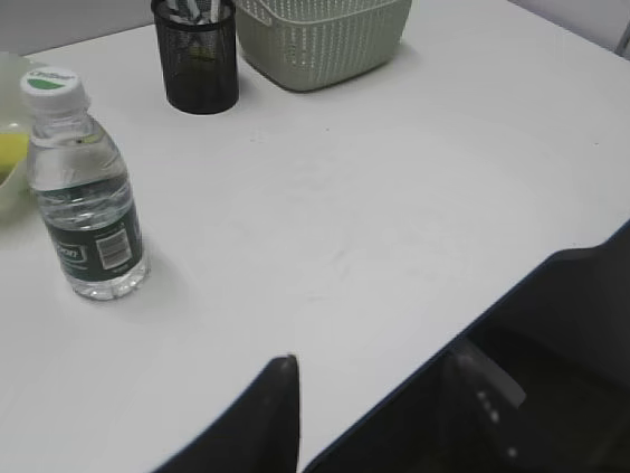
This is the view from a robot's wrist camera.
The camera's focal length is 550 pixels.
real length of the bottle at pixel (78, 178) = 16.9 centimeters.
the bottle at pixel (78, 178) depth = 33.8 centimeters.
